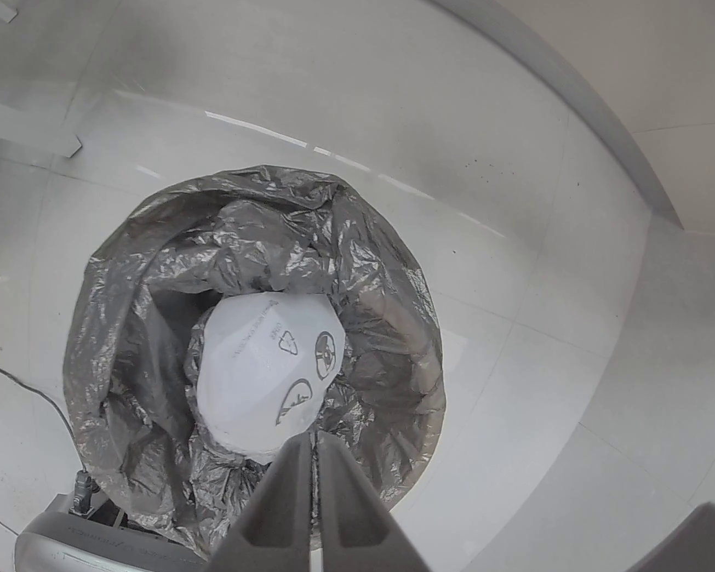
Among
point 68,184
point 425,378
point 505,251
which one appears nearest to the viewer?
point 425,378

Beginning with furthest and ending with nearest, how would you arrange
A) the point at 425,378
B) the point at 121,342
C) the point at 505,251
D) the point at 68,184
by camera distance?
the point at 505,251
the point at 68,184
the point at 425,378
the point at 121,342

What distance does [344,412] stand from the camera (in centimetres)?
20.9

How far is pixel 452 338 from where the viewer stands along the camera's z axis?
468 mm

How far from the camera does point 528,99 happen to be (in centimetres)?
43.1

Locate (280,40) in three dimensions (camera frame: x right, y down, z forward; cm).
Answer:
(-9.1, -33.7, 30.5)

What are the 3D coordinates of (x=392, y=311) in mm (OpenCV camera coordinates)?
(18, 13, 142)

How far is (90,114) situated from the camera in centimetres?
24.6

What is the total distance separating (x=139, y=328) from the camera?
3.74 inches

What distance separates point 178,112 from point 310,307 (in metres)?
0.355

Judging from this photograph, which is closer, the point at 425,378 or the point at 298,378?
the point at 298,378

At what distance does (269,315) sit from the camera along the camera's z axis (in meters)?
0.107

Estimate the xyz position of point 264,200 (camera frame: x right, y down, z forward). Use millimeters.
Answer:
(-40, -37, 116)

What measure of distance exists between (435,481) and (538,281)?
0.458 meters

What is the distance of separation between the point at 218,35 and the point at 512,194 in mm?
511

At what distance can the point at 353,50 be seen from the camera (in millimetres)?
335

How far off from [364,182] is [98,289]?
34.2 centimetres

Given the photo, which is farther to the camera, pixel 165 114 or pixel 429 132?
pixel 429 132

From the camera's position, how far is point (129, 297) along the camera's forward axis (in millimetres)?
89

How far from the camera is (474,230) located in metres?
0.441

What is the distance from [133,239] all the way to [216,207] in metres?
0.037

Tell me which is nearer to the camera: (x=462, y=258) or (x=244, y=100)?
(x=244, y=100)

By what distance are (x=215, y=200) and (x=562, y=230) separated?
2.015ft
